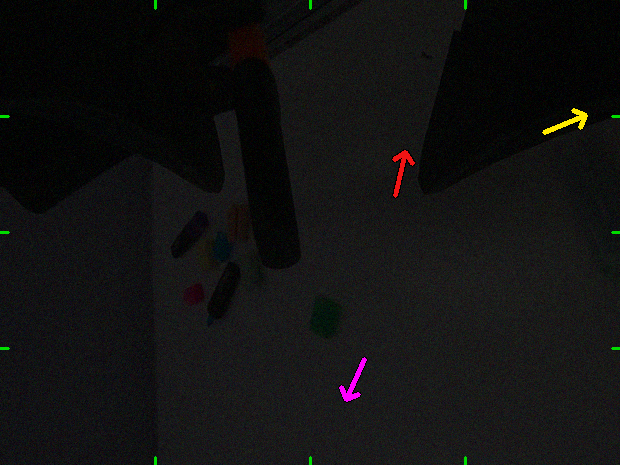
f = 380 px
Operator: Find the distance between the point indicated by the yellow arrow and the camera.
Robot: Approx. 7.6 centimeters.
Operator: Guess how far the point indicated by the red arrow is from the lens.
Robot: Approx. 28.8 centimeters.
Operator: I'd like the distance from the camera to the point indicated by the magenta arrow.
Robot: Approx. 32.8 centimeters.
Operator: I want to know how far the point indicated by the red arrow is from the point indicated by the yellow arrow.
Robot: Approx. 21.5 centimeters.
